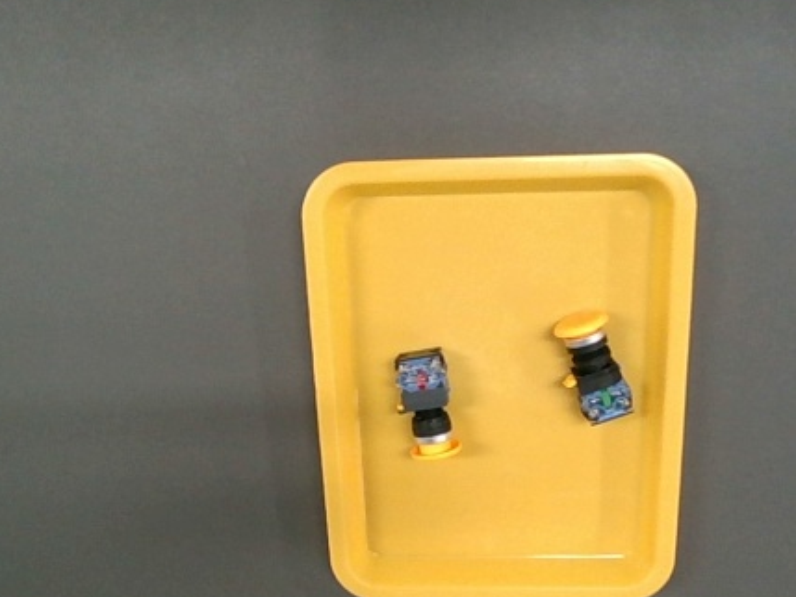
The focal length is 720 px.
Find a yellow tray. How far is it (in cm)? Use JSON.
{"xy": [459, 256], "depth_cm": 51.9}
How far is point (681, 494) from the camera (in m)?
0.559
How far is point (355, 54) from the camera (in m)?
0.489
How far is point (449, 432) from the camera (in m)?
0.530
